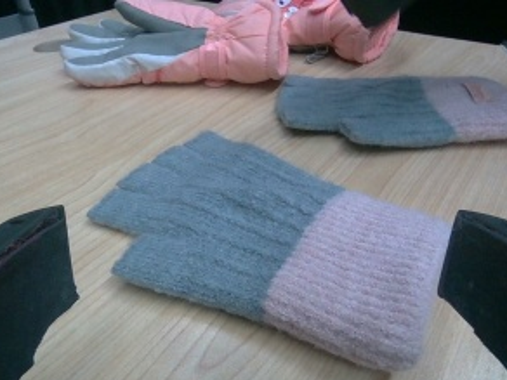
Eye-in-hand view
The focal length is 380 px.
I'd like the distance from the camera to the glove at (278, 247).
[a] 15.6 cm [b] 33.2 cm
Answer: a
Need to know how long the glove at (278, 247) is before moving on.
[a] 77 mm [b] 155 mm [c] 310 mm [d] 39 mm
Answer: b
